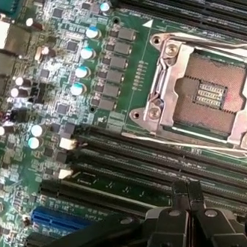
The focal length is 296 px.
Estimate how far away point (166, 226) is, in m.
0.098
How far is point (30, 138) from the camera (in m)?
0.207
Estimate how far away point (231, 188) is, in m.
0.209
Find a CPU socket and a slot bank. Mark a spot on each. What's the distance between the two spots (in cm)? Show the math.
CPU socket: at (206, 96), depth: about 21.0 cm
Slot bank: at (173, 164), depth: about 20.9 cm
Difference in the image plane: about 5.4 cm
Depth difference = 21.0 - 20.9 = 0.1 cm
Total distance = sqrt(difference in the image plane^2 + depth difference^2) = sqrt(5.4^2 + 0.1^2) = 5.4 cm
